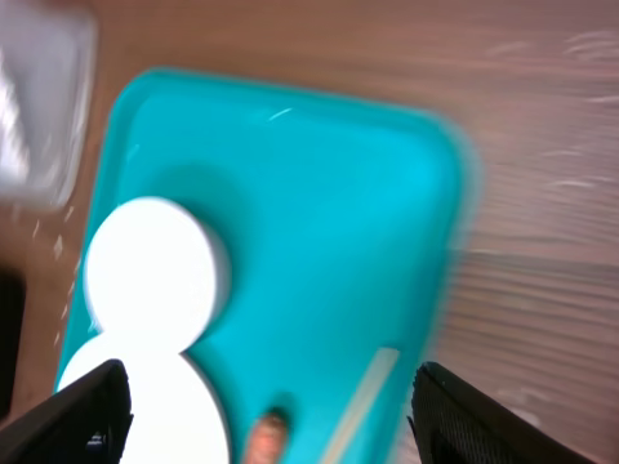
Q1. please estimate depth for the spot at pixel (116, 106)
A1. 36.6 cm

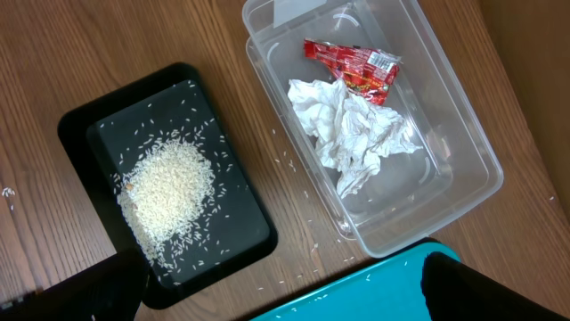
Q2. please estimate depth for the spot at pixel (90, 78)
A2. 38.9 cm

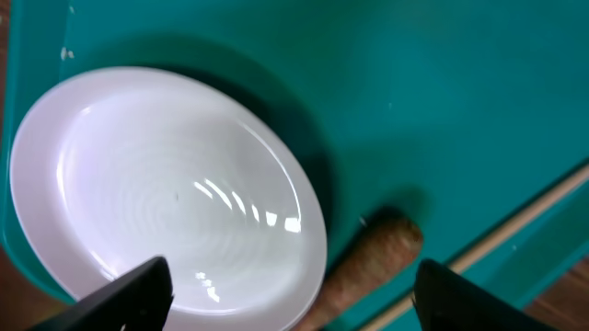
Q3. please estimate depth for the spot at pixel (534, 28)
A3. 12.7 cm

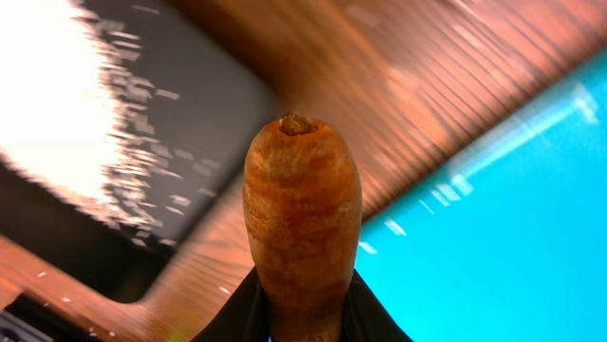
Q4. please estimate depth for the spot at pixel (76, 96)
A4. 18.6 cm

